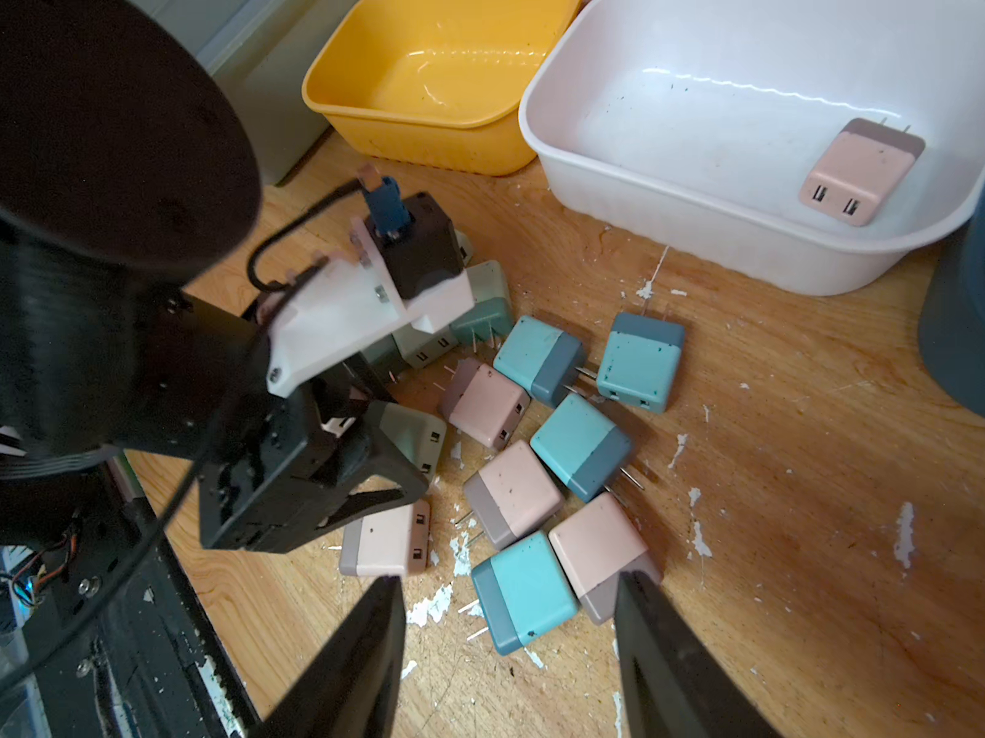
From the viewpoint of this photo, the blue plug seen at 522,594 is 0.209 metres away.
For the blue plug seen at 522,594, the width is 0.045 metres.
